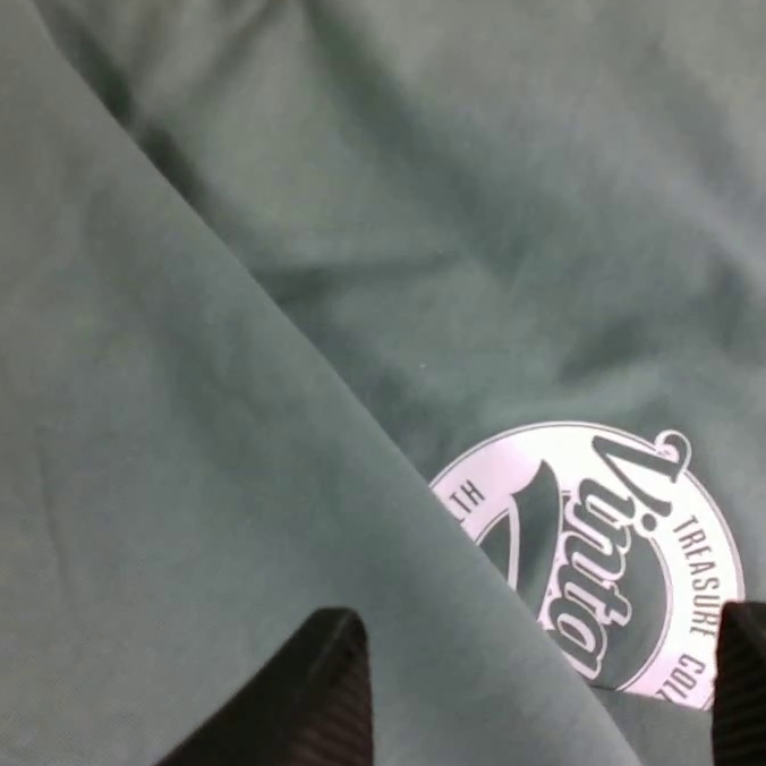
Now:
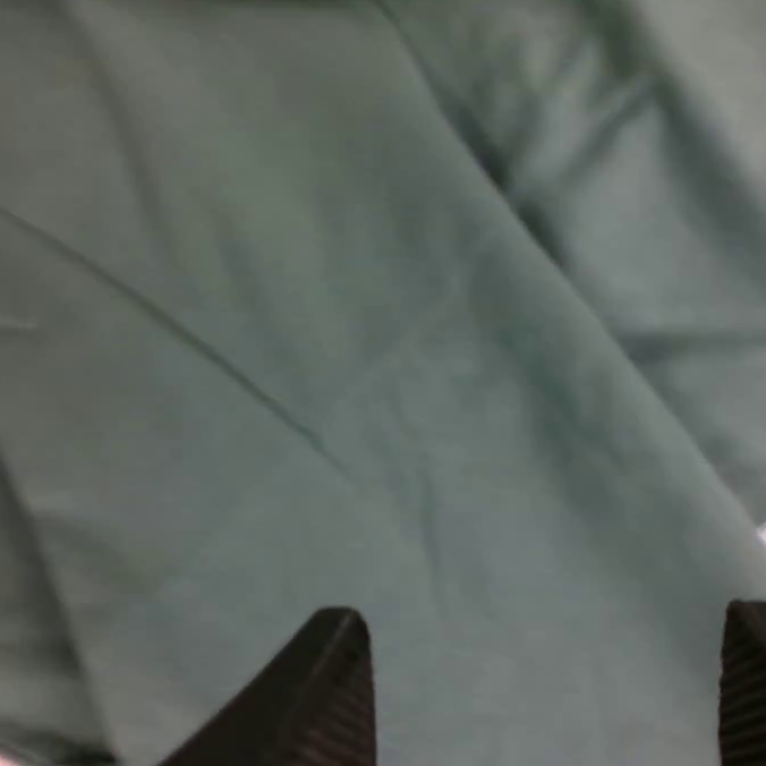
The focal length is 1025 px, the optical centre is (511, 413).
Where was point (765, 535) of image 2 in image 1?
[440, 478]
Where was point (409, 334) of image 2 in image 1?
[16, 288]
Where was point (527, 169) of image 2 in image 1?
[152, 91]
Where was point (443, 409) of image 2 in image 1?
[66, 372]
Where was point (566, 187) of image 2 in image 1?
[198, 108]
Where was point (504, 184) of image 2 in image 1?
[127, 110]
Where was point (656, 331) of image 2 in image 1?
[308, 263]
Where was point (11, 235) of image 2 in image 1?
out of view
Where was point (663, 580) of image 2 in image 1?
[337, 539]
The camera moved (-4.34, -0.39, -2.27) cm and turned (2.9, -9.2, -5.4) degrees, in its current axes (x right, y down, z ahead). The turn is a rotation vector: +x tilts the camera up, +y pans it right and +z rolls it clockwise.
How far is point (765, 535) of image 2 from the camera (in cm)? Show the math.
Same point in image 1: (440, 478)
Lens distortion: small
Corrected for the turn = (440, 478) rotated by (-2.9, 9.2, 5.4) degrees = (596, 531)
Shift in x = 596 - 765 = -169 px
Pixels from centre = 596 - 511 = 85 px
Depth = (focal length * move right - pixels from centre * move ahead) / shift = (1025 * (-4.34) - 85 * (-2.27)) / (-169) = (-4448.5 - (-192.95)) / (-169) = -4255.55 / (-169) = 25.2 cm
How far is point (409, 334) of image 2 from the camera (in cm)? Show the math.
Same point in image 1: (16, 288)
Lens distortion: small
Corrected for the turn = (16, 288) rotated by (-2.9, 9.2, 5.4) degrees = (218, 311)
Shift in x = 218 - 409 = -191 px
Pixels from centre = 218 - 511 = -293 px
Depth = (focal length * move right - pixels from centre * move ahead) / shift = (1025 * (-4.34) - (-293) * (-2.27)) / (-191) = (-4448.5 - 665.11) / (-191) = -5113.61 / (-191) = 26.8 cm
